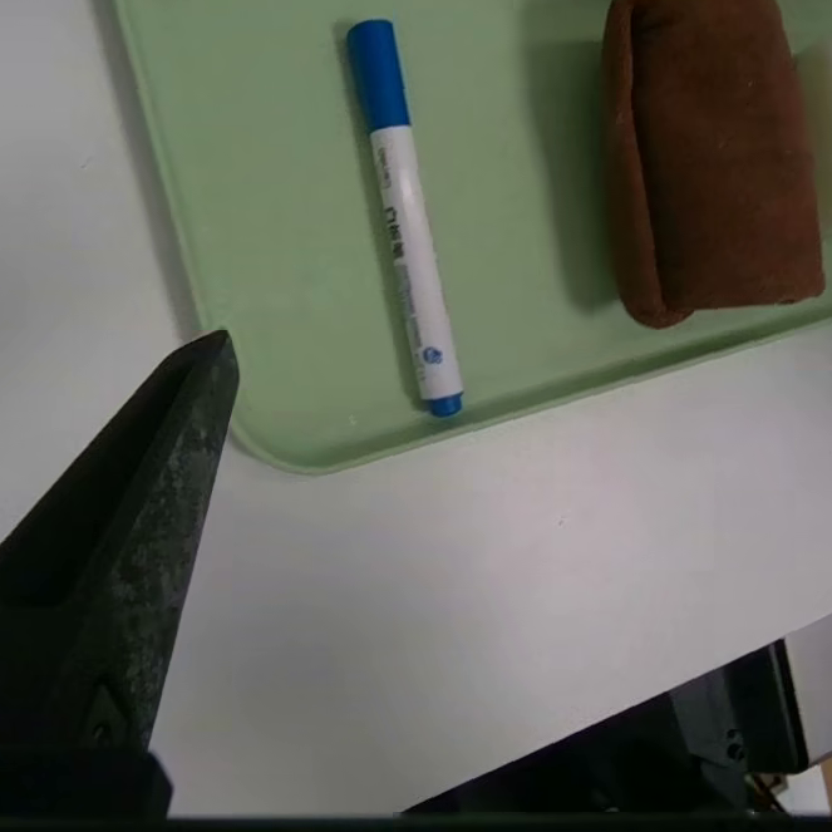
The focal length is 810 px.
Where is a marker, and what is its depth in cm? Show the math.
Pixel: (409, 224)
Endpoints: (366, 20), (442, 417)
Size in pixels = √((442 − 366)² + (417 − 20)²) = 404 px
Actual size ≈ 14.5 cm
Depth = focal length × actual size ÷ size in pixels = 810 × 14.5 ÷ 404 = 29.1 cm
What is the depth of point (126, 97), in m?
0.275
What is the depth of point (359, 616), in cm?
31.0
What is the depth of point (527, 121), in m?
0.325
